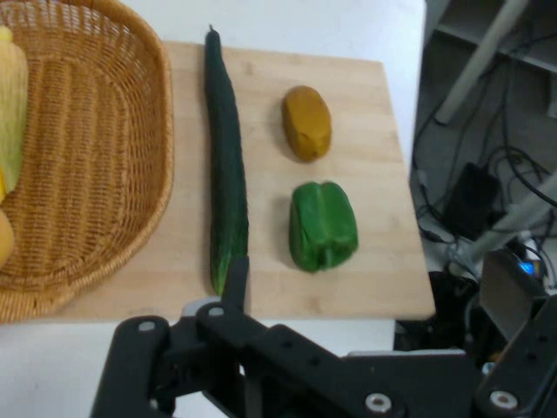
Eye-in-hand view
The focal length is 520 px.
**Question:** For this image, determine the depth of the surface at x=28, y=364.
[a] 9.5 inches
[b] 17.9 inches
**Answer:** [b] 17.9 inches

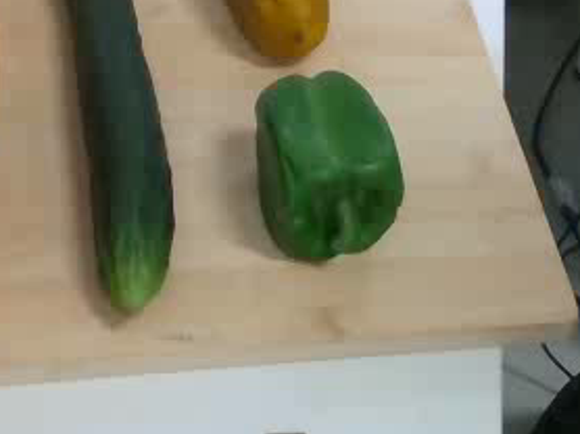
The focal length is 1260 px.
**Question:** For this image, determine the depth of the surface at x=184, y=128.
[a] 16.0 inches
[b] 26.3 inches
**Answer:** [b] 26.3 inches

